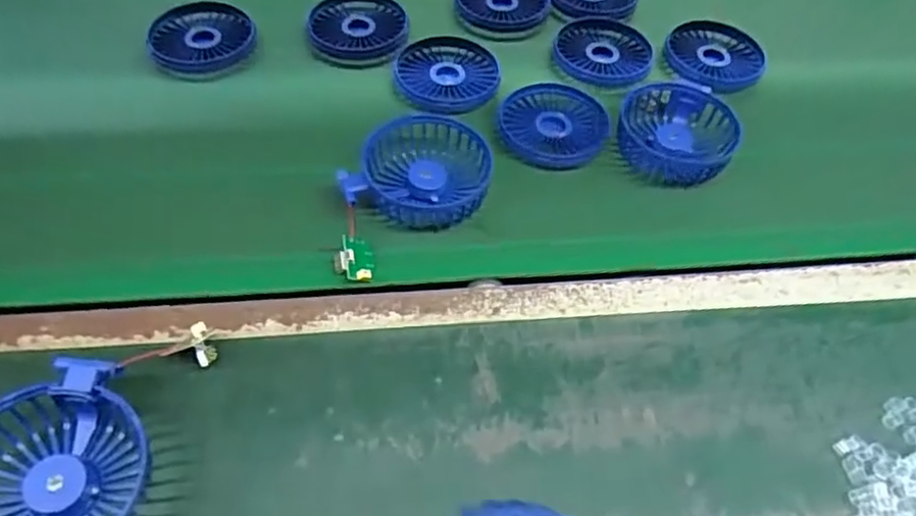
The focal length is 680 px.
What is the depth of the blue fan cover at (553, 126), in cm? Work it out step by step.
Edges: (496, 124), (610, 124)
True size ~ 8.8 cm
Size in the image = 610 - 496 = 114 px
Depth = focal length * true size / size in the image = 680 * 8.8 / 114 = 52.5 cm
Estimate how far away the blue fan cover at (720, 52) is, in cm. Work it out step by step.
Edges: (668, 35), (761, 76)
True size ~ 8.9 cm
Size in the image = sqrt((761 - 668)**2 + (76 - 35)**2) = 102 px
Depth = focal length * true size / size in the image = 680 * 8.9 / 102 = 59.3 cm
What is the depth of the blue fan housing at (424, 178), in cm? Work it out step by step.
Edges: (336, 171), (492, 171)
True size ~ 10.8 cm
Size in the image = 492 - 336 = 156 px
Depth = focal length * true size / size in the image = 680 * 10.8 / 156 = 47.1 cm
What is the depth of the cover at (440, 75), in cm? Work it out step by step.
Edges: (392, 75), (500, 75)
True size ~ 8.9 cm
Size in the image = 500 - 392 = 108 px
Depth = focal length * true size / size in the image = 680 * 8.9 / 108 = 56.0 cm
